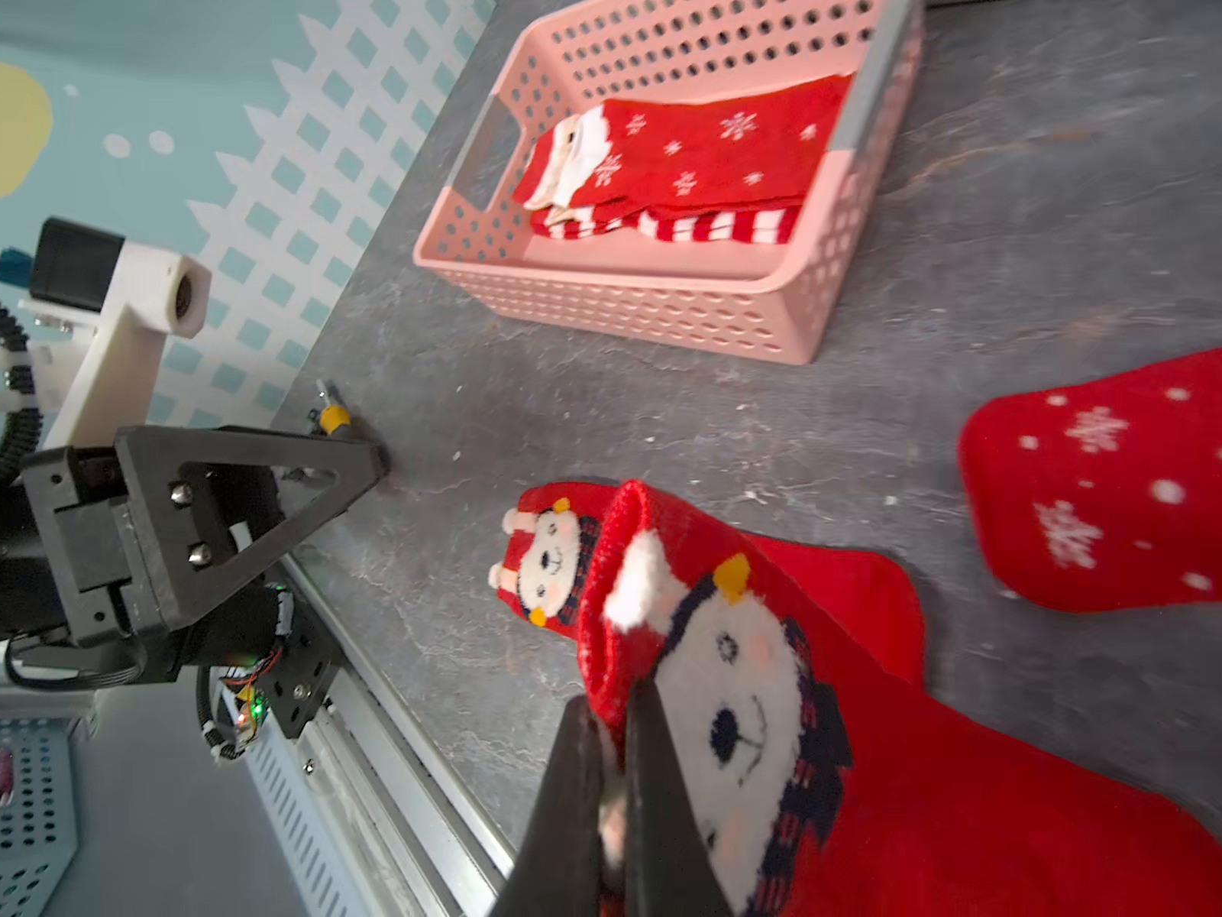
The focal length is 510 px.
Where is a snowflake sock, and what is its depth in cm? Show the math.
Position in the image: (1155, 485)
Edges: (1151, 366), (1167, 603)
Apparent size = √((1167 − 1151)² + (603 − 366)²) = 238 px
Actual size ≈ 8.3 cm
Depth = focal length × actual size ÷ apparent size = 510 × 8.3 ÷ 238 = 17.8 cm
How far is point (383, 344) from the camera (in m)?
0.53
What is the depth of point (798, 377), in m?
0.28
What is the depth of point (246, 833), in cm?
38.8
